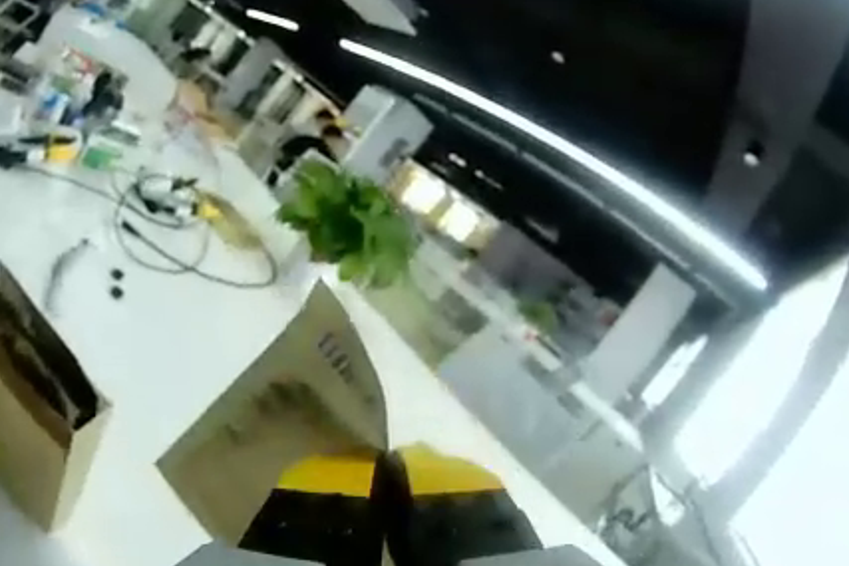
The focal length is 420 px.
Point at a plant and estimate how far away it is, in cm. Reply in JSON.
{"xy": [352, 223], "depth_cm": 89.7}
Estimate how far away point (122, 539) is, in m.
0.238
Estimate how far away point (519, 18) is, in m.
2.761
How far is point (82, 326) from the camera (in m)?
0.407
